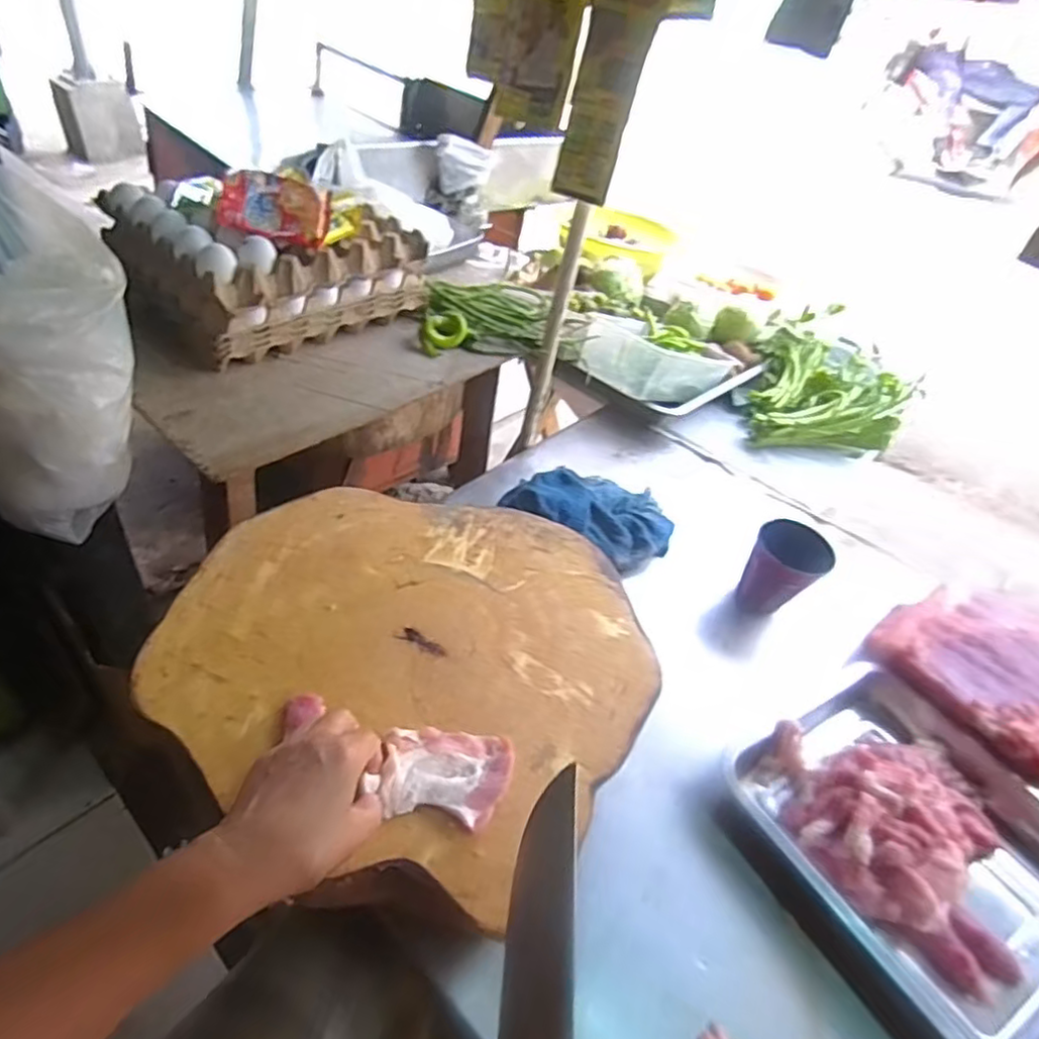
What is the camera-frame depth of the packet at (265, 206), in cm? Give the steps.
Edges: (220, 191), (328, 224)
Actual size parallel to the image plane ≈ 12.9 cm
Size in pixels = √((328 - 220)² + (224 - 191)²) = 113 px
Focal length ≈ 650 px
Distance from the camera = focal length · actual size / size in pixels = 650 · 12.9 / 113 = 74.2 cm
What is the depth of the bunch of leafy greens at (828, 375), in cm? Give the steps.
Edges: (747, 390), (917, 389)
Actual size parallel to the image plane ≈ 27.9 cm
Size in pixels = √((917 - 747)² + (390 - 389)²) = 170 px
Distance from the camera = focal length · actual size / size in pixels = 650 · 27.9 / 170 = 106.7 cm
